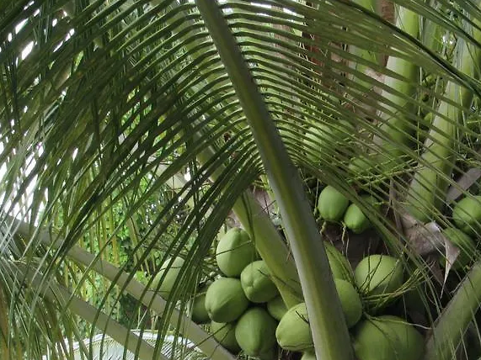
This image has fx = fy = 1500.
- Compute the depth of the cluster of green coconuts in camera coordinates. No need to be exact. Spell it out.
- Four hundred fifty-two centimetres
- I'd like to know the distance between the green coconut near 387,343 and the cluster of green coconuts near 357,289. No need to be exact. Spell it out.
- Nineteen centimetres
- From where this photo was taken, how far away is the green coconut near 387,343? No need to be exact. Spell it out.
- Four hundred forty-five centimetres
